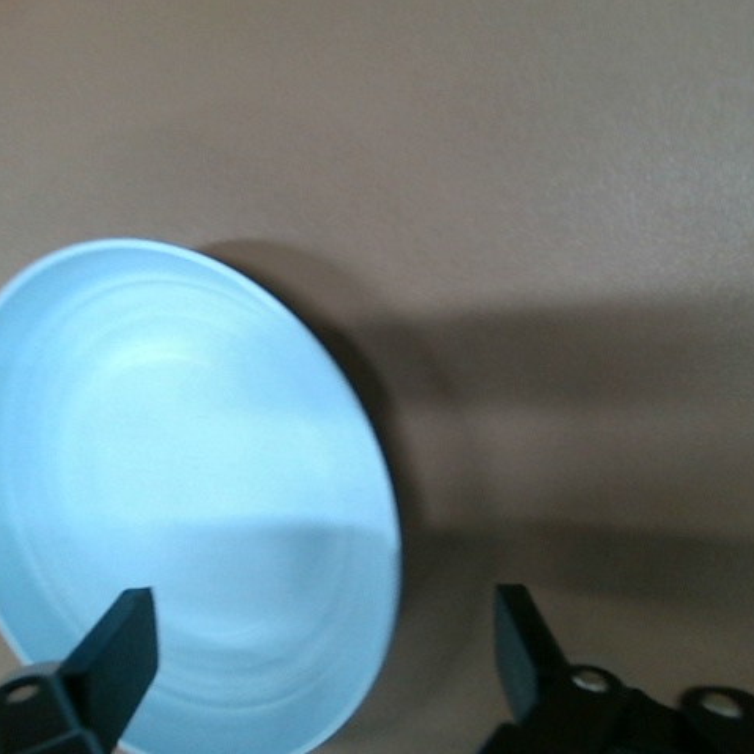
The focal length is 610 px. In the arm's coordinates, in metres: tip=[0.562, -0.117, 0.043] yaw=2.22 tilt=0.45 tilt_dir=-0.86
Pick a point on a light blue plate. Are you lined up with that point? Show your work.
Light blue plate: pixel (153, 430)
Spot straight below the gripper: (379, 549)
Error right in the picture ≈ -0.101 m
Error up in the picture ≈ 0.029 m
Picture right, in the arm's axes = (cos(yaw), sin(yaw)) = (cos(2.22), sin(2.22)) = (-0.605, 0.797)
Picture up, in the arm's axes = (-sin(yaw), cos(yaw)) = (-0.797, -0.605)
Move = error right * picture right + error up * picture up = -0.101 * (-0.605, 0.797) + 0.029 * (-0.797, -0.605) = (0.038, -0.098) m
Goal = tip + move = (0.562, -0.117) + (0.038, -0.098) = (0.600, -0.215) m
Distance to move = sqrt(0.038^2 + (-0.098)^2) = 0.105 m
Lined up (within 0.02 m)? 0.105 >= 0.02, so no
